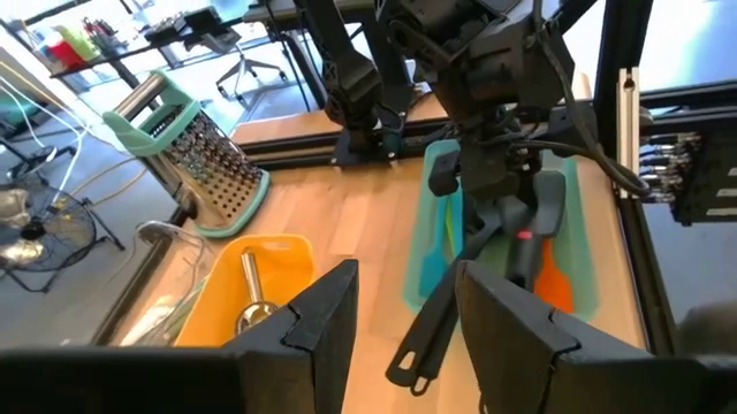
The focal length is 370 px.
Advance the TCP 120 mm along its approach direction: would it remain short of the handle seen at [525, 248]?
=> Yes
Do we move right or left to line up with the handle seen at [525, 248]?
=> Right, judging by the image.
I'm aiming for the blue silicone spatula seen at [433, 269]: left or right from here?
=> right
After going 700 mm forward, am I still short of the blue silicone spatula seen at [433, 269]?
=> No
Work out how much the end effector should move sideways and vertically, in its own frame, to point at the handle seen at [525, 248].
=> Go 158 mm right and 124 mm down.
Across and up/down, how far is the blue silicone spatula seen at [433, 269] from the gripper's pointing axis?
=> Go 66 mm right and 175 mm down.
